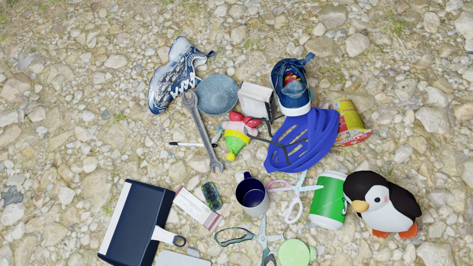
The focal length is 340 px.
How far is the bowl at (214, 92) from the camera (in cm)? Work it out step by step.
Edges: (195, 91), (237, 91)
True size across the view ≈ 12.9 cm
Size in the image = 237 - 195 = 42 px
Distance = focal length × true size / size in the image = 340 × 12.9 / 42 = 104.4 cm
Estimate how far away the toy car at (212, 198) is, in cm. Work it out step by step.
Edges: (206, 182), (217, 210)
True size across the view ≈ 8.5 cm
Size in the image = √((217 - 206)² + (210 - 182)²) = 30 px
Distance = focal length × true size / size in the image = 340 × 8.5 / 30 = 96.3 cm
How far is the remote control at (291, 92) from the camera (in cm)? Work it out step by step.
Edges: (276, 92), (308, 92)
True size across the view ≈ 9.8 cm
Size in the image = 308 - 276 = 32 px
Distance = focal length × true size / size in the image = 340 × 9.8 / 32 = 104.1 cm
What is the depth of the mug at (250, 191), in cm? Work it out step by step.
Edges: (243, 173), (268, 208)
True size across the view ≈ 11.5 cm
Size in the image = √((268 - 243)² + (208 - 173)²) = 43 px
Distance = focal length × true size / size in the image = 340 × 11.5 / 43 = 90.9 cm
